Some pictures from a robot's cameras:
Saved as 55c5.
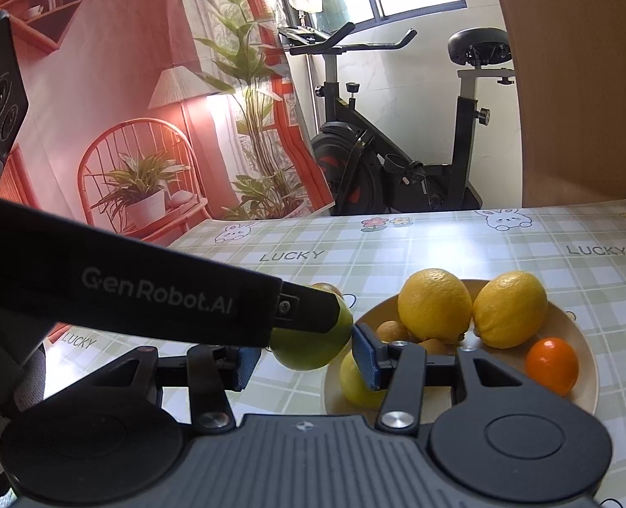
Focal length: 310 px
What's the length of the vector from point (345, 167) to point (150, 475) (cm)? ~130.8 centimetres.
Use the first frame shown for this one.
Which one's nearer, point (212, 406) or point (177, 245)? Point (212, 406).
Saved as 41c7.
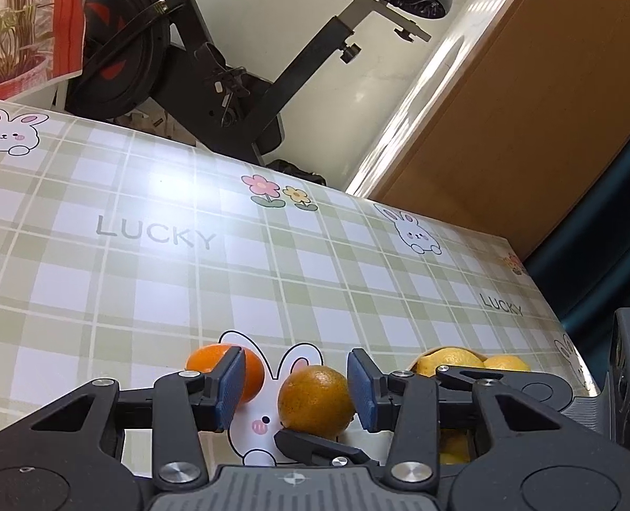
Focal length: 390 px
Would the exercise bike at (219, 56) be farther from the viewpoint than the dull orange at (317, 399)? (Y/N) Y.
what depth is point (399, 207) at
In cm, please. ~69.2 centimetres.
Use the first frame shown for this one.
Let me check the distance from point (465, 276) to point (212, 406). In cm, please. ~29.9 centimetres.
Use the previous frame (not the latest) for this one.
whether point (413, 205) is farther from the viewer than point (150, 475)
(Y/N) Y.
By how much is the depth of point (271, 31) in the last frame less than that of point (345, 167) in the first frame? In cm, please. 18.4 centimetres.
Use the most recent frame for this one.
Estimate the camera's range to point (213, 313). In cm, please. ~24.6 centimetres.
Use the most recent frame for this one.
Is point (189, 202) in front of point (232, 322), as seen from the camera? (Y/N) N.
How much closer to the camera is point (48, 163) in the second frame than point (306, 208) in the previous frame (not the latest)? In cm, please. 100.4 centimetres.
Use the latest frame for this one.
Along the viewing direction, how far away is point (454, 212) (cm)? ~67.3 centimetres.
